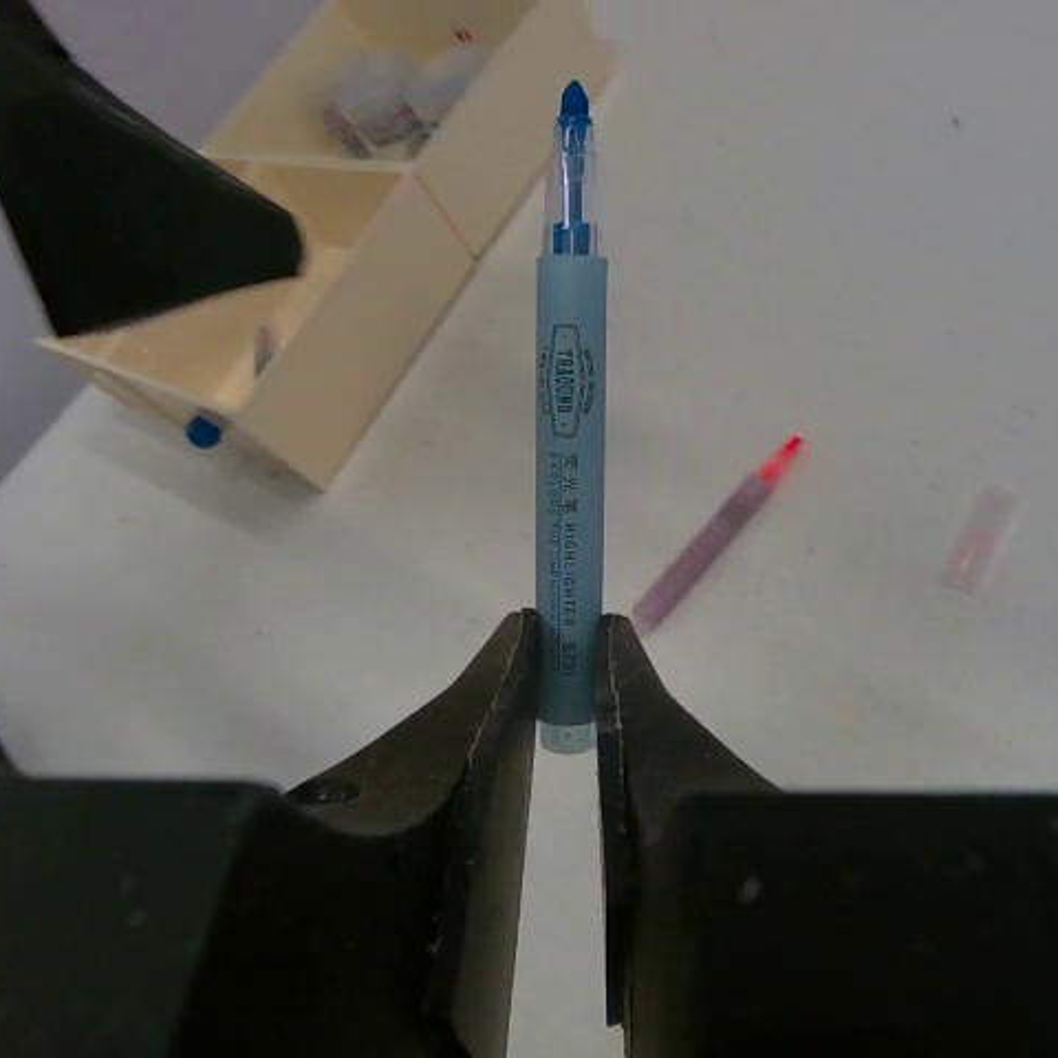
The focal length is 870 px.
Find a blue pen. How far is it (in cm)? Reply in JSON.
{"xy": [569, 265], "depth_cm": 12.9}
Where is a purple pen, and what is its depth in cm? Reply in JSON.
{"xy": [735, 512], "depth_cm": 35.6}
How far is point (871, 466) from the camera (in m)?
0.35
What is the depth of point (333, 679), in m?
0.41
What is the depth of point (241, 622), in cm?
45.2
